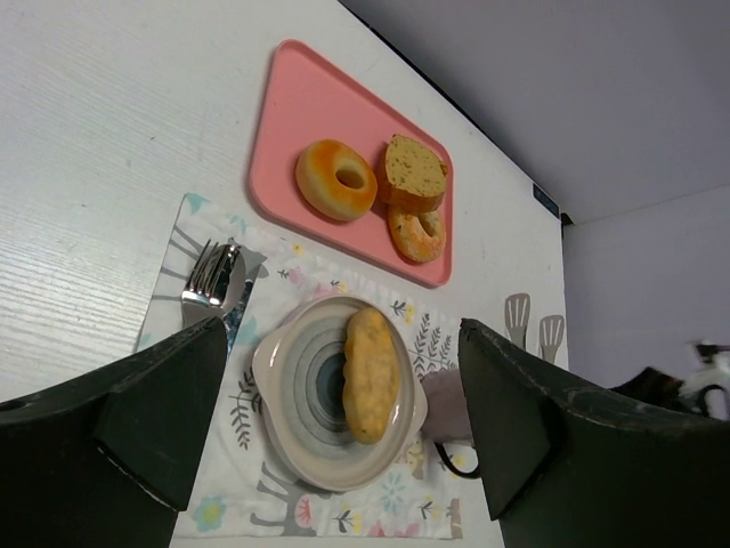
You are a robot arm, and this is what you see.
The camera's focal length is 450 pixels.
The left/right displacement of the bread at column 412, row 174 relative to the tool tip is 7 centimetres right.
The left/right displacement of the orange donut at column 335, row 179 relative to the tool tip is 2 centimetres left.
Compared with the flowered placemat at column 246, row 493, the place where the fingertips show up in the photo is higher.
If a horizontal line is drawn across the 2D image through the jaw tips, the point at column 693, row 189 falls above it.
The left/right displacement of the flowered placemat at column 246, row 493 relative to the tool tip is 9 centimetres left.
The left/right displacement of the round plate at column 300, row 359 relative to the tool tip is 5 centimetres left.
